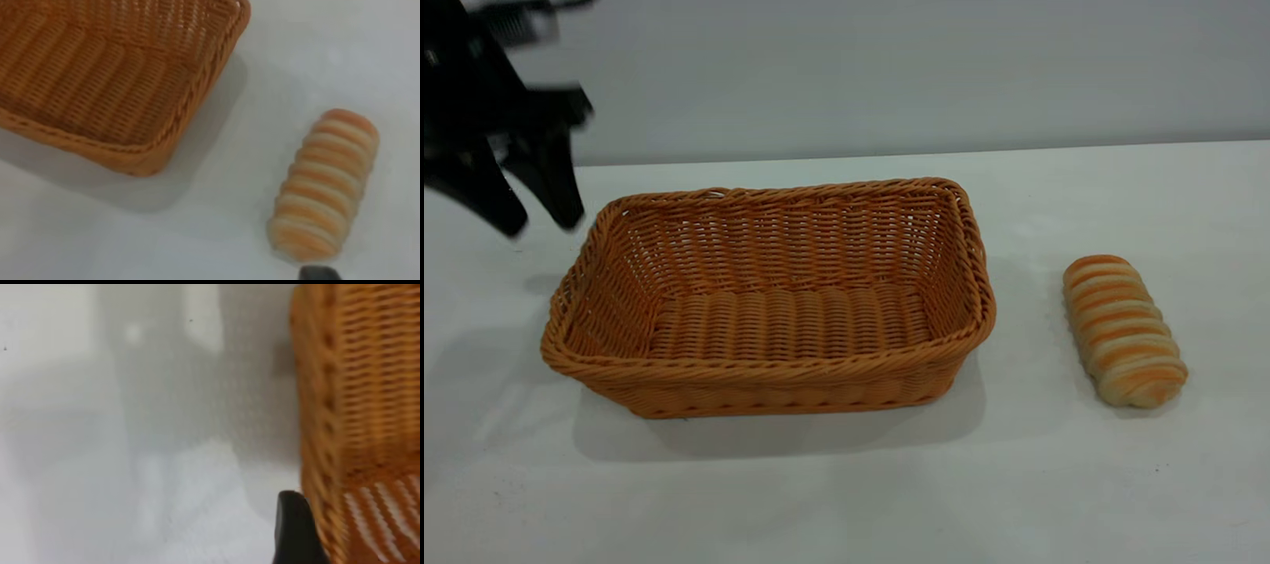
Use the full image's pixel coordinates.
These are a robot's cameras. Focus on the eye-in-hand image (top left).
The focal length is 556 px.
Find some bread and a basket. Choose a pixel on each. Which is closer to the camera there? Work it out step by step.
Bread: at (324, 185), depth ≈ 46.2 cm
Basket: at (69, 48), depth ≈ 58.4 cm
Depths: 46.2 < 58.4
Answer: bread
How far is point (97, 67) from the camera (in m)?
0.570
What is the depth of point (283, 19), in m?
0.608
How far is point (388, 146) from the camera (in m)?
0.525
